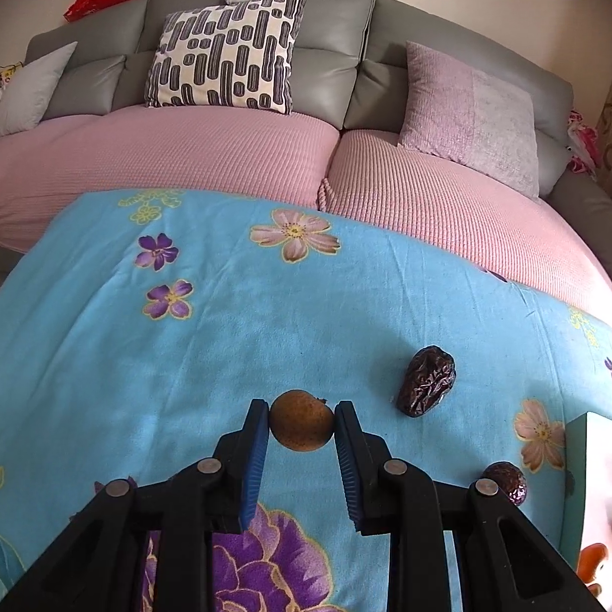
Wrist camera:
[request] Checking: how far is the wrinkled dark date @ (429, 378) from the small round brown-orange fruit @ (299, 421)? Report lengths in cm. Format: JSON
[reply] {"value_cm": 12.6}
[request] How wide should I open the fingers to get around the small round brown-orange fruit @ (299, 421)? Report lengths in cm. Format: JSON
[reply] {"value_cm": 2.6}
[request] Which is nearest the camera out of the blue flowered cloth and the small round brown-orange fruit @ (299, 421)? Format: JSON
[reply] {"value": "small round brown-orange fruit"}
[request] camera to the wrinkled dark date @ (429, 378) distance pls
Report lengths in cm. Format: JSON
[reply] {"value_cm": 19.8}
